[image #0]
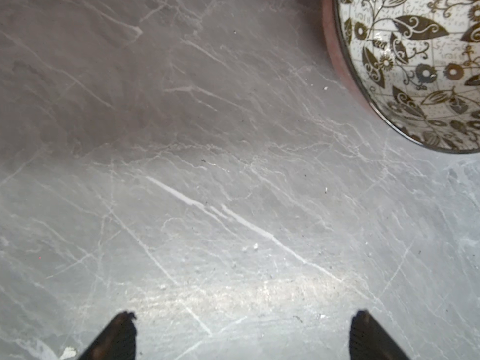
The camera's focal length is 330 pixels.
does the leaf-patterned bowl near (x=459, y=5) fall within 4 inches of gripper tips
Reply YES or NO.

NO.

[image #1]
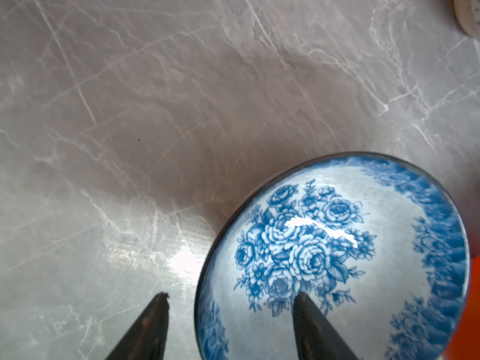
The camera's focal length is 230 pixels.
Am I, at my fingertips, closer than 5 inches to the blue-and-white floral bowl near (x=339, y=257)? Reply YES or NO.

YES.

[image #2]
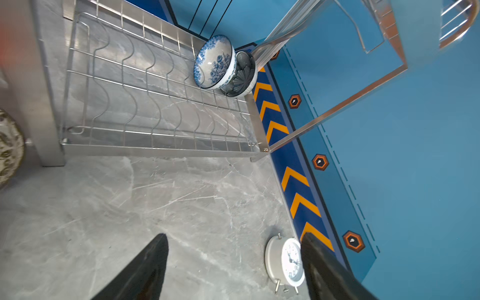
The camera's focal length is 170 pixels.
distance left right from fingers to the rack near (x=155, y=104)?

Left by 6.5 inches.

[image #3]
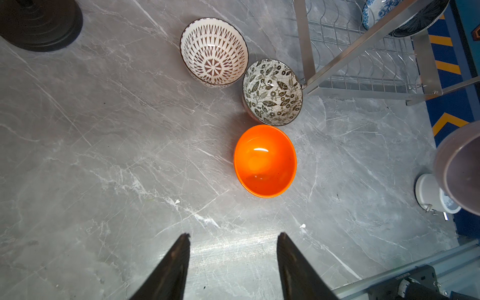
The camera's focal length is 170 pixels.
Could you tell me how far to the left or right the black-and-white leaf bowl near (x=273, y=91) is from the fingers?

Right by 3.1 inches.

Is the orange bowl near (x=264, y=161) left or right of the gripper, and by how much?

Right by 2.2 inches.

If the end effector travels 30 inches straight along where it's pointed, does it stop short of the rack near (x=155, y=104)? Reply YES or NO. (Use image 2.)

NO.

